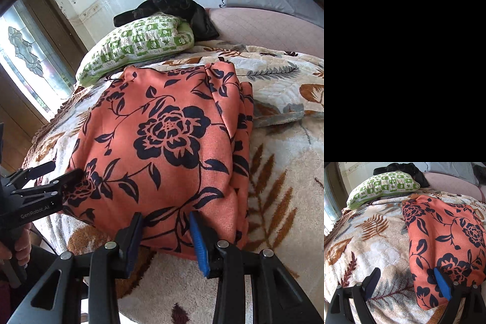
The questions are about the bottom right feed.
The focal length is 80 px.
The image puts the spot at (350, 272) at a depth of 144 millimeters.
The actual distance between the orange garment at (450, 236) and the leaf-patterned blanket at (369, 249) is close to 185 millimeters.
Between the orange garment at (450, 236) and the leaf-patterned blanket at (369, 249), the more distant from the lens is the leaf-patterned blanket.
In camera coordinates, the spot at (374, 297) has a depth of 110 millimeters.
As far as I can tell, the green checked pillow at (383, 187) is 356 millimeters from the camera.
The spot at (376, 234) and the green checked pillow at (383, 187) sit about 343 millimeters from each other.
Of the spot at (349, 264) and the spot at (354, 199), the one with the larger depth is the spot at (354, 199).
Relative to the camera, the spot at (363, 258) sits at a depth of 166 millimeters.
